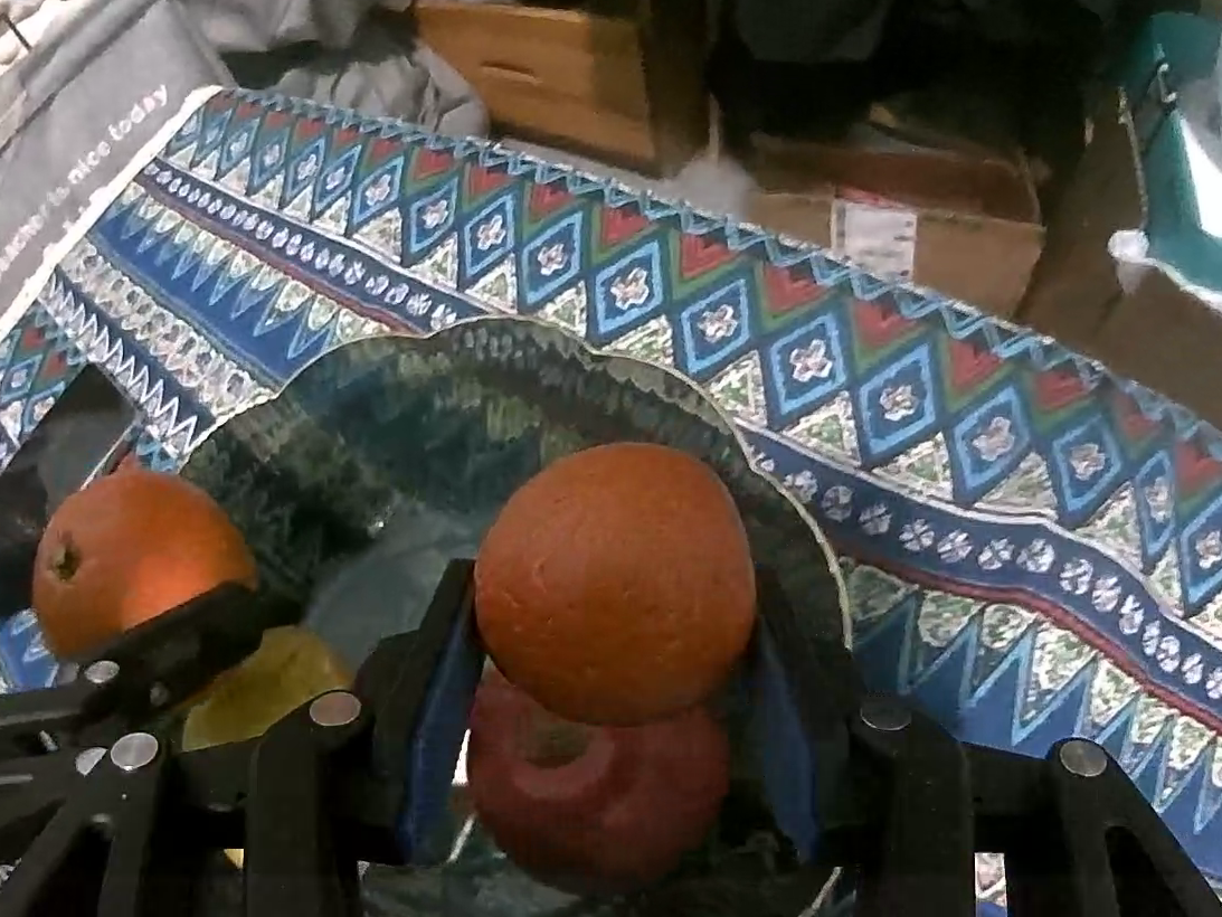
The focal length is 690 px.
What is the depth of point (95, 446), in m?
0.279
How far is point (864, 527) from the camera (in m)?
0.207
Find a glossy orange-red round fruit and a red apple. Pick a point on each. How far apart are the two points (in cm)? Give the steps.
Glossy orange-red round fruit: pixel (616, 582), depth ≈ 9.2 cm
Red apple: pixel (597, 809), depth ≈ 13.4 cm
Difference across the image ≈ 6.5 cm
Depth difference = 13.4 - 9.2 = 4.2 cm
Straight-line distance = √(difference across the image² + depth difference²) = √(6.5² + 4.2²) = 7.7 cm
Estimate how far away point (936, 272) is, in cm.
54.6
